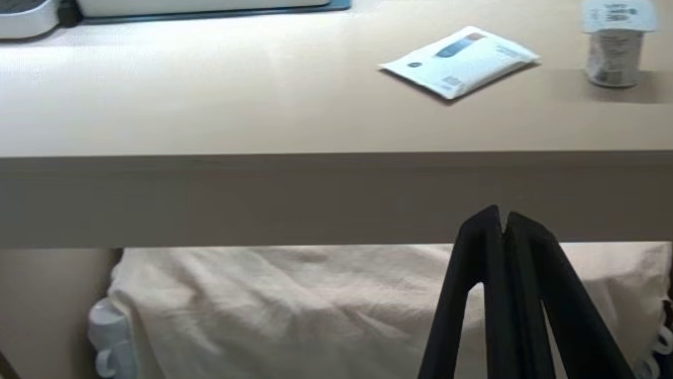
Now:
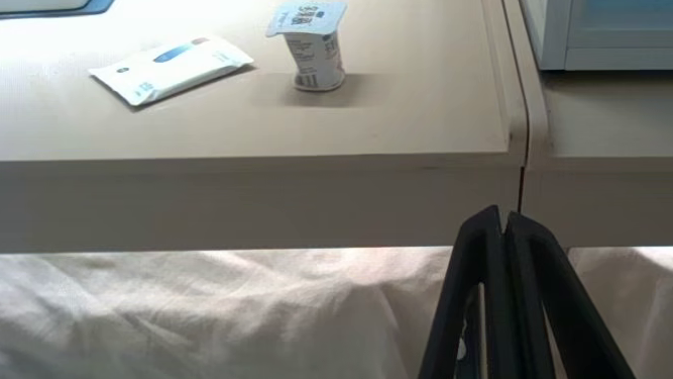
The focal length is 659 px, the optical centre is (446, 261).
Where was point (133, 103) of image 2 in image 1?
[447, 97]
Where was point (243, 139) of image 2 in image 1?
[574, 134]
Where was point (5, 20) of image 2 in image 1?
[258, 16]
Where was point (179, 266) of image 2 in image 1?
[391, 260]
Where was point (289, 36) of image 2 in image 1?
[605, 33]
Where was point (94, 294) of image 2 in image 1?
[307, 287]
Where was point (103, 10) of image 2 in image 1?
[347, 7]
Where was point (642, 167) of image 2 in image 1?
out of view
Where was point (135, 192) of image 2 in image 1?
[467, 184]
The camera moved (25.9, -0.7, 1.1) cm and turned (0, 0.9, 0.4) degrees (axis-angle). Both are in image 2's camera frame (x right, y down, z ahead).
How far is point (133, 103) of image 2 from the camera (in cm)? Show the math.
Same point in image 1: (447, 97)
Lens distortion: small
With the camera's turn undone = (447, 97) rotated by (0, -0.9, -0.4) degrees = (436, 97)
Disparity in x = 436 - 133 = 303 px
Pixels from centre = 436 - 446 = -10 px
Depth = (focal length * move right - pixels from centre * move ahead) / disparity = (659 * 25.9 - (-10) * 1.1) / 303 = (17068.1 - (-11)) / 303 = 17079.1 / 303 = 56.4 cm
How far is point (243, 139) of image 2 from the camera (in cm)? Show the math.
Same point in image 1: (574, 134)
Lens distortion: small
With the camera's turn undone = (574, 134) rotated by (0, -0.9, -0.4) degrees = (562, 134)
Disparity in x = 562 - 243 = 319 px
Pixels from centre = 562 - 446 = 116 px
Depth = (focal length * move right - pixels from centre * move ahead) / disparity = (659 * 25.9 - 116 * 1.1) / 319 = (17068.1 - 127.6) / 319 = 16940.5 / 319 = 53.1 cm
